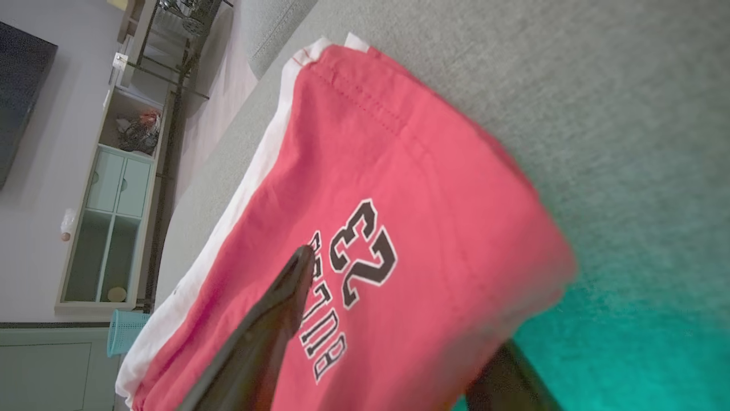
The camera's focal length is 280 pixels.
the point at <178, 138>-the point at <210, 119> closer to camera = the point at <210, 119>
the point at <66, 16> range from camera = 2.1 m
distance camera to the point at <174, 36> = 2.7 m
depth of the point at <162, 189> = 2.2 m
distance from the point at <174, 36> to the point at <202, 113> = 1.5 m
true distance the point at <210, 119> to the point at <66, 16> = 1.8 m
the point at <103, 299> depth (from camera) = 1.6 m
